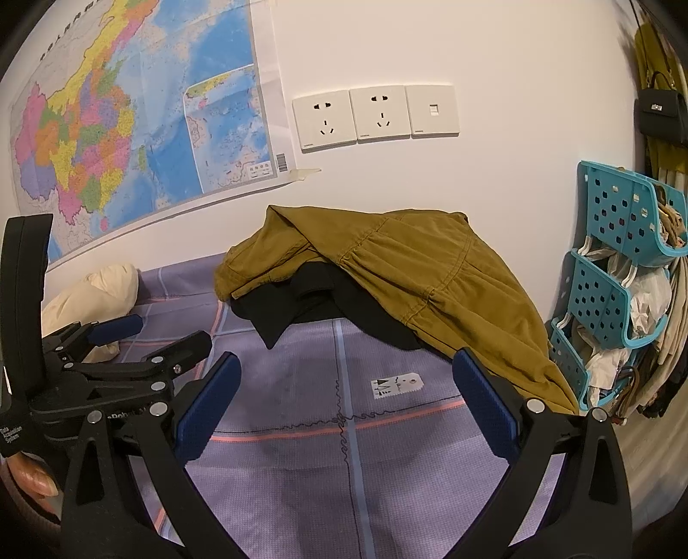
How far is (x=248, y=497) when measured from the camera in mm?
146

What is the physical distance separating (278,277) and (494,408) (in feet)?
0.920

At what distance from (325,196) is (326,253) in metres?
0.167

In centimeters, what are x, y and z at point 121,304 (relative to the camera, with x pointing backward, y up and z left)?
(-35.1, -4.2, 41.0)

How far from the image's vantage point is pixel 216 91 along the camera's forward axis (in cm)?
29.6

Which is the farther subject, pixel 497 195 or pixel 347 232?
pixel 497 195

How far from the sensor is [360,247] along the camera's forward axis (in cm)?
28.9

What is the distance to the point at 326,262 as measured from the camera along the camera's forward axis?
313mm

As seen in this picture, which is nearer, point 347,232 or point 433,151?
point 347,232

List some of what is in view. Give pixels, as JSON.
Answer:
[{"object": "teal wall rack", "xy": [608, 280]}]

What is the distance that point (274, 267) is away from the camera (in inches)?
12.29

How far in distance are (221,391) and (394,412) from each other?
16.2 cm

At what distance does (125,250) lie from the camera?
419 millimetres

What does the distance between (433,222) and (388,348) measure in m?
0.192

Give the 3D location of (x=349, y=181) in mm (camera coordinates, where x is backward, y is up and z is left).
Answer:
(-412, 164, -5)

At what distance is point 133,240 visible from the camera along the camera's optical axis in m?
0.411

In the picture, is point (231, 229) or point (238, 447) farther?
point (231, 229)

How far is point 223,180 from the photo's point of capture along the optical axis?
1.261ft
